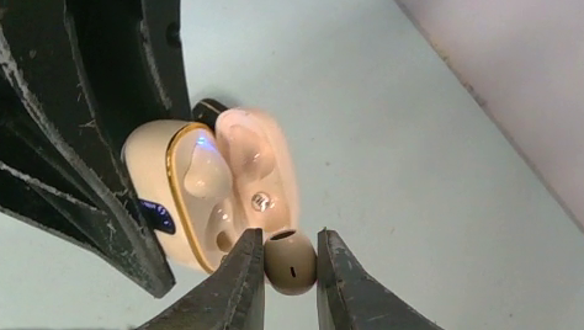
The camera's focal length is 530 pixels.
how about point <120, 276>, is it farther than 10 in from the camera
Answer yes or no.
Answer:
Yes
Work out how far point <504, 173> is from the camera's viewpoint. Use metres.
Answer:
About 0.695 m
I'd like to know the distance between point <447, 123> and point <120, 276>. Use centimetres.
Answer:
About 44.3 cm
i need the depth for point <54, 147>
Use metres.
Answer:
About 0.149 m
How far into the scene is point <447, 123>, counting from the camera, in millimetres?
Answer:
About 687 mm
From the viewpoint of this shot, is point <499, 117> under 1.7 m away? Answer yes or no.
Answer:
Yes
